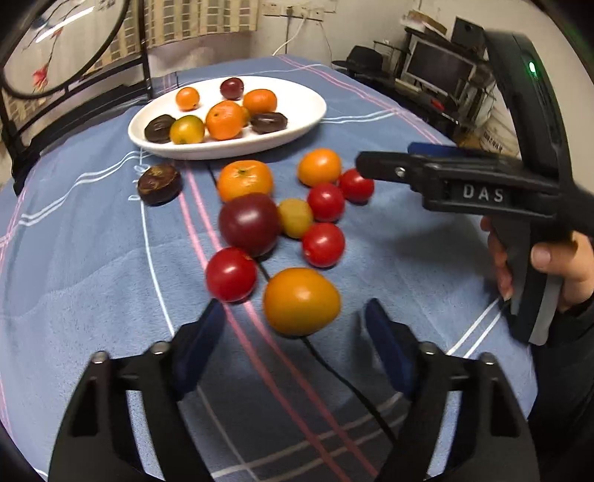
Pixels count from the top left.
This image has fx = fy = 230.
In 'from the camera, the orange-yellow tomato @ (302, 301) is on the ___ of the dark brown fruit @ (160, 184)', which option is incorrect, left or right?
left
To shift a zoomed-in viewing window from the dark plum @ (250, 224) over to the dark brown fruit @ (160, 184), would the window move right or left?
left
